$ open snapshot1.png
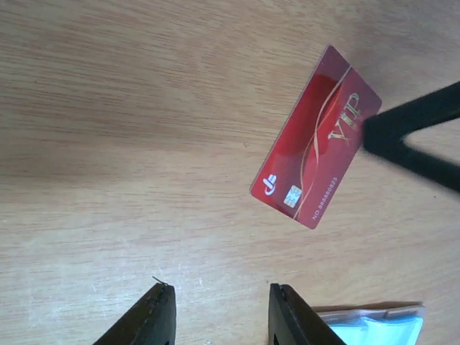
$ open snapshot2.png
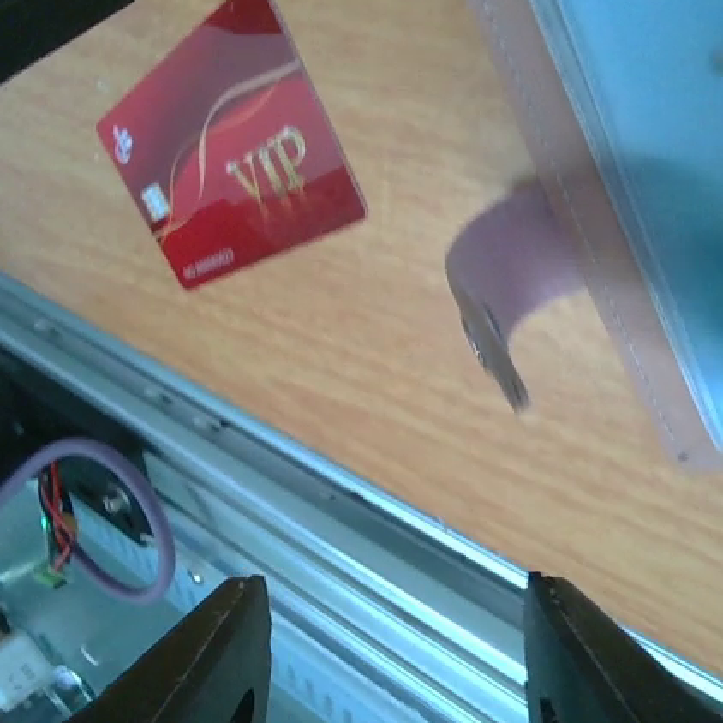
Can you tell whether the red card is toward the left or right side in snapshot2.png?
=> left
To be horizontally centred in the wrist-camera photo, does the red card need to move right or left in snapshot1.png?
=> left
